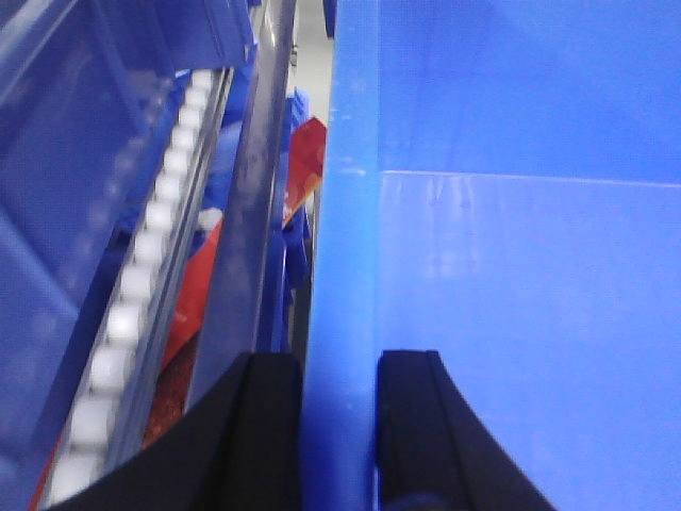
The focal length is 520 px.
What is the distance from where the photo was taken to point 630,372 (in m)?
0.277

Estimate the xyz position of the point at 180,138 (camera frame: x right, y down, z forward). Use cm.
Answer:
(-14.5, -9.3, 51.6)

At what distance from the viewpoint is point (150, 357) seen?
0.367m

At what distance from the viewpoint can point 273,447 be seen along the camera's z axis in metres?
0.083

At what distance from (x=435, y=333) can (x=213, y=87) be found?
406mm

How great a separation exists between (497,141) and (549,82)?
0.156 feet

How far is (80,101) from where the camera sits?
35.6 cm

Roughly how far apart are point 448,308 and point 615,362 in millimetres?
89

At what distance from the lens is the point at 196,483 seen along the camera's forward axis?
0.227 ft

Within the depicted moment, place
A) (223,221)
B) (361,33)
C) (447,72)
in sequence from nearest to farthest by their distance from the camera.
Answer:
1. (361,33)
2. (447,72)
3. (223,221)

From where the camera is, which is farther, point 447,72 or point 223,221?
point 223,221

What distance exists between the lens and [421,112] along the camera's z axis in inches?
11.88

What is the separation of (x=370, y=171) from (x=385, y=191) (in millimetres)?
168

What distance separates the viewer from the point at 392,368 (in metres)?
0.102

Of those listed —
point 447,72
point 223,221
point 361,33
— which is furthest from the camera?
point 223,221

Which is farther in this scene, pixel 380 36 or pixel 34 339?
pixel 34 339

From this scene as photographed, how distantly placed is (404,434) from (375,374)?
0.027 metres

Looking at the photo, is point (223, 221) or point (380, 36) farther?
point (223, 221)

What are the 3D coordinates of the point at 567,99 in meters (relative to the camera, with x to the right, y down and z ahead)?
(0.129, -0.073, 0.286)

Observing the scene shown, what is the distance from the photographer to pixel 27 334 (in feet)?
0.946

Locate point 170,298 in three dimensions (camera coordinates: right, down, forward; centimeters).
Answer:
(-12.1, 4.9, 40.6)

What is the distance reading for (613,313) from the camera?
29.3 cm

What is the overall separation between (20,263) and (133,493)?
260 millimetres
